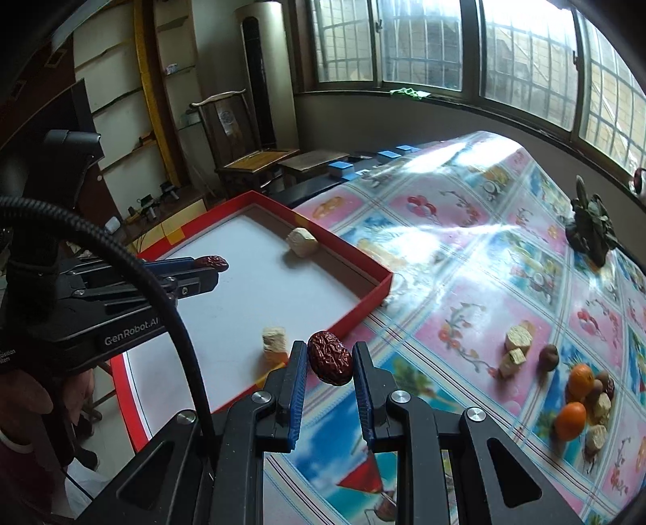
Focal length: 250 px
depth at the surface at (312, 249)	27 centimetres.
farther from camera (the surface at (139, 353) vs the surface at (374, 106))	The surface at (374, 106).
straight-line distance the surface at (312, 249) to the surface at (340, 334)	11 centimetres.
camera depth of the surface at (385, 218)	33 centimetres.
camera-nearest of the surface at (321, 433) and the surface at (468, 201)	The surface at (321, 433).
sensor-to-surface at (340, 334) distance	20 centimetres.
